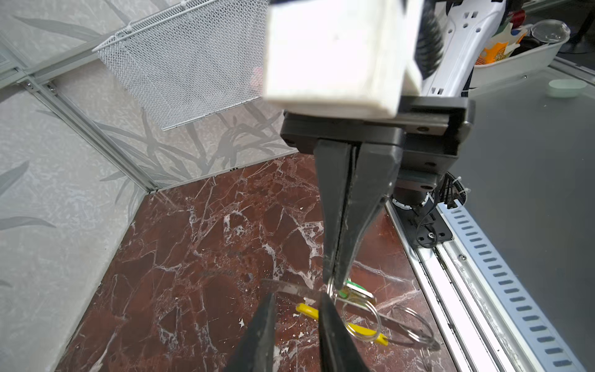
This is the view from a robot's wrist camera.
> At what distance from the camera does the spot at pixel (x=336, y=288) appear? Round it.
0.12 metres
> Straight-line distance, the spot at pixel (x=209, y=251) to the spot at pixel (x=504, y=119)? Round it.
0.76 metres
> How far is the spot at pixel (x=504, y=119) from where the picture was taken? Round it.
0.50 metres
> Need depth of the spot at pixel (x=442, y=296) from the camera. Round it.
0.32 metres
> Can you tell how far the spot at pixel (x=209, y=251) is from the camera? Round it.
0.49 metres
